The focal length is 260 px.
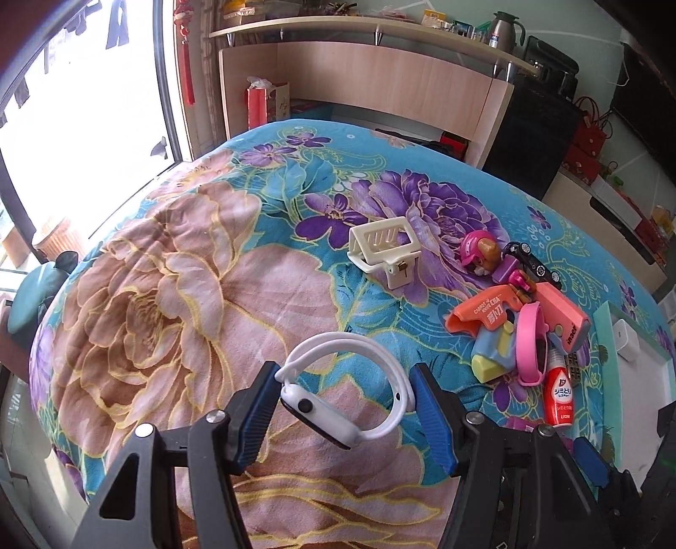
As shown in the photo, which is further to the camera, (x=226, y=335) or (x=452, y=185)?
(x=452, y=185)

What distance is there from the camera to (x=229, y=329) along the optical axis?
0.16 meters

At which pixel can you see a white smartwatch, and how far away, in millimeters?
(351, 393), 147 millimeters

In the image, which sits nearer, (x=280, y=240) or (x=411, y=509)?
(x=411, y=509)

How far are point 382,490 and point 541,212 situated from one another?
418 millimetres

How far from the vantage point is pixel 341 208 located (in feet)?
0.78

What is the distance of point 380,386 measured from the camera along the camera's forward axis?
151 millimetres

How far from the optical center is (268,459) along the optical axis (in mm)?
121

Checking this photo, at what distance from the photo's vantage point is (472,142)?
98.7 centimetres

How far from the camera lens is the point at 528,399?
5.95 inches

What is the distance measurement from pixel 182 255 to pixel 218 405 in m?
0.13

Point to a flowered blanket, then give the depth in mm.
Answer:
(169, 275), 171 mm

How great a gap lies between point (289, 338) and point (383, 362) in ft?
0.24

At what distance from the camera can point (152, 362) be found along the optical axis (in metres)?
0.14

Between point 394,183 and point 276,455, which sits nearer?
point 276,455

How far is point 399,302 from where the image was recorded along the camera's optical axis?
7.47 inches

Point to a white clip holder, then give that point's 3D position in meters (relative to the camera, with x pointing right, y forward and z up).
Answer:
(382, 247), at (0.030, 0.191, 0.038)

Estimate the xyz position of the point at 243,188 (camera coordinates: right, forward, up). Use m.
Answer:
(-0.104, 0.239, 0.114)

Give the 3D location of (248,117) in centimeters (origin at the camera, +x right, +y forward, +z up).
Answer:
(-50.1, 106.3, 95.4)

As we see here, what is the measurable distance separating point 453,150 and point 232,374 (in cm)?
142.1
